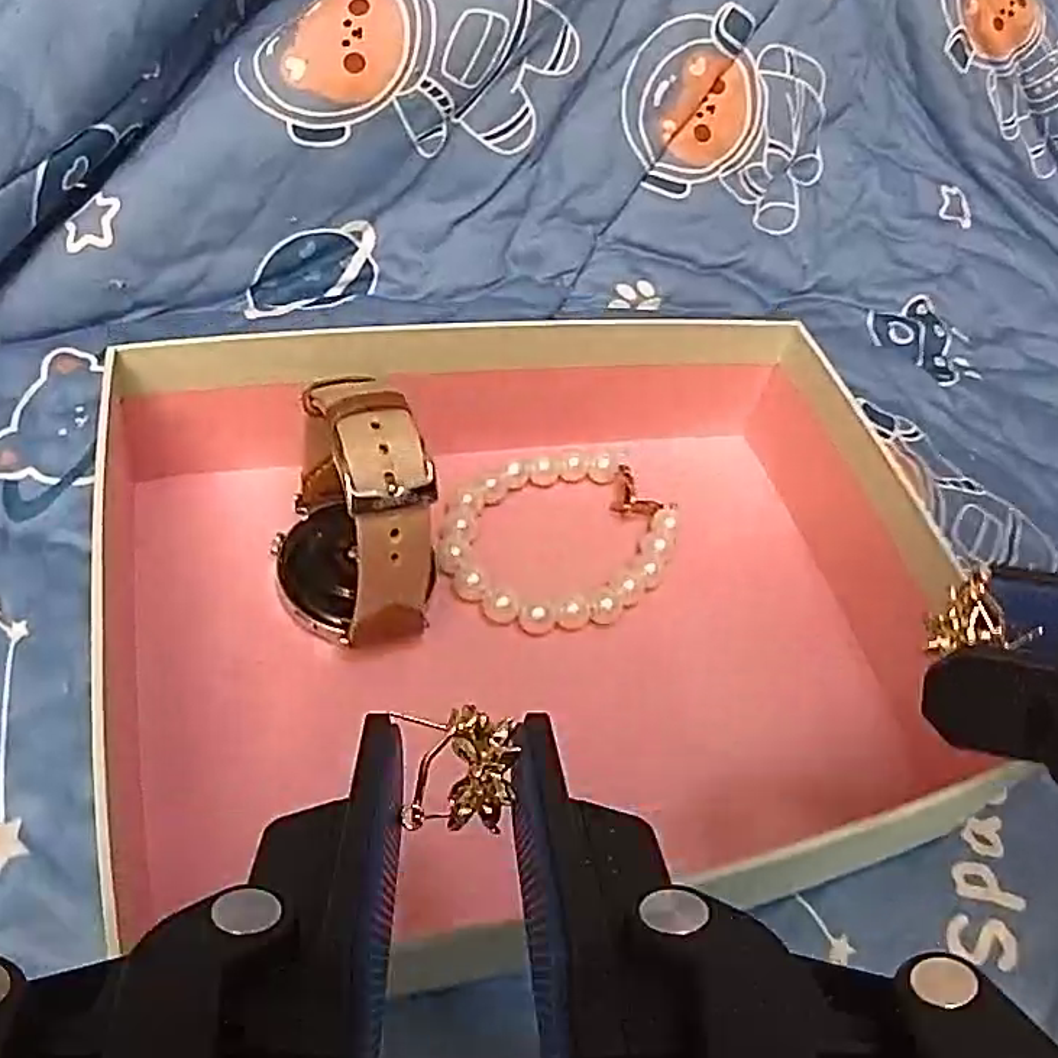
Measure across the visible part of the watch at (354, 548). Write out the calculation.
Real span ≈ 6.1 cm
Edge pixels: (353, 647), (358, 378)
Span in pixels = sqrt((358 - 353)^2 + (647 - 378)^2) = 269 px
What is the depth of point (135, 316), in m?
0.279
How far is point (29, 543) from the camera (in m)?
0.214
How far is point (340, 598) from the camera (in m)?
0.213
